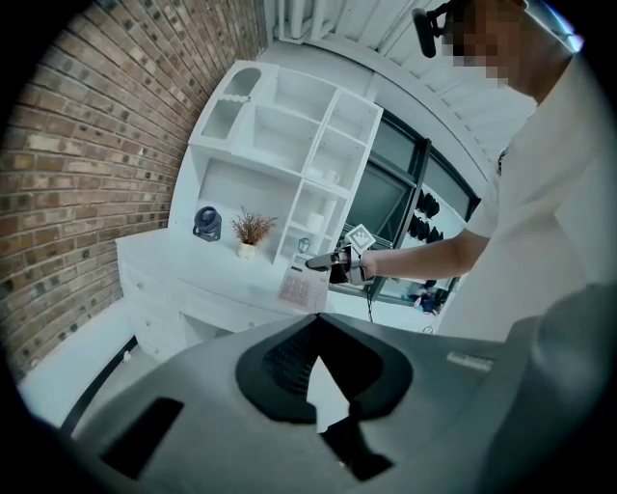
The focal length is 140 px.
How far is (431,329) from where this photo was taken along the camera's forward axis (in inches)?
49.76

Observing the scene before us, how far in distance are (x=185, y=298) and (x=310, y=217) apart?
0.698 meters

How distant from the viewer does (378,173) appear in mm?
1434

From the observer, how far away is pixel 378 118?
0.699 metres

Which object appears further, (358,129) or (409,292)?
(409,292)

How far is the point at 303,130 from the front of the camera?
2.553 feet

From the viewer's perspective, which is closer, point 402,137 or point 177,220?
point 177,220

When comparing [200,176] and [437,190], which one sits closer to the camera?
[200,176]

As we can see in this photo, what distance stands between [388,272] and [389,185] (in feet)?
5.069

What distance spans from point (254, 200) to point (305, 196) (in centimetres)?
36.3

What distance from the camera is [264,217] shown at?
1002mm

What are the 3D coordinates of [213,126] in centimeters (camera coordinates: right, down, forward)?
(-60.6, -72.5, 64.4)

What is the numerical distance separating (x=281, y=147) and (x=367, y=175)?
100.3cm

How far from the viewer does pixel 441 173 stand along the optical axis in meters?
1.594

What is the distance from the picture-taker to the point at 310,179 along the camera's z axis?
73.6 cm

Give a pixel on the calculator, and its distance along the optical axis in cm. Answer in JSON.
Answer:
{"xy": [303, 288], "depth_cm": 36.0}

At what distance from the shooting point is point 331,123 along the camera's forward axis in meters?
0.884

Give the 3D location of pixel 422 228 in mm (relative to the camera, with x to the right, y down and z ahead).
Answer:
(1426, -214, 1614)
